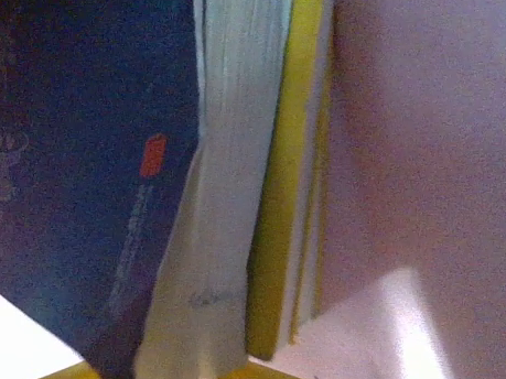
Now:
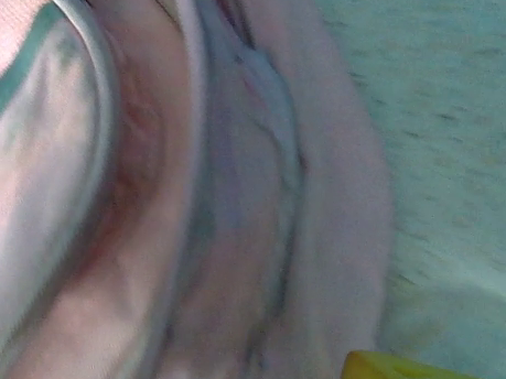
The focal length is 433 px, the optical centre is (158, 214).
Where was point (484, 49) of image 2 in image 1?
out of view
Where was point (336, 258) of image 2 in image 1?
out of view
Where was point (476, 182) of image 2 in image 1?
out of view
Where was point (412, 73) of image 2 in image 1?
out of view
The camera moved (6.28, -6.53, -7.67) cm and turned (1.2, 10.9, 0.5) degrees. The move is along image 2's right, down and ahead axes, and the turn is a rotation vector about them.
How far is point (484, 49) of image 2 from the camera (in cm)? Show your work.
Match in image 1: out of view, so can't triangulate
Depth ~ 14.2 cm
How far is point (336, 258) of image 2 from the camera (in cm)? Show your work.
Match in image 1: out of view, so can't triangulate
Depth ~ 14.7 cm
